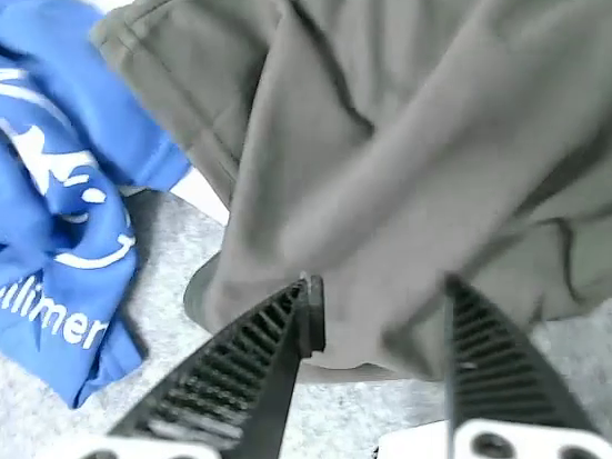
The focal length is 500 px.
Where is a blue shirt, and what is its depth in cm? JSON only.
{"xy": [56, 182], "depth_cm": 23.3}
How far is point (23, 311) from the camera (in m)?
0.262
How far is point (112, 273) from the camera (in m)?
0.261
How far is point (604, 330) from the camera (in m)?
0.236
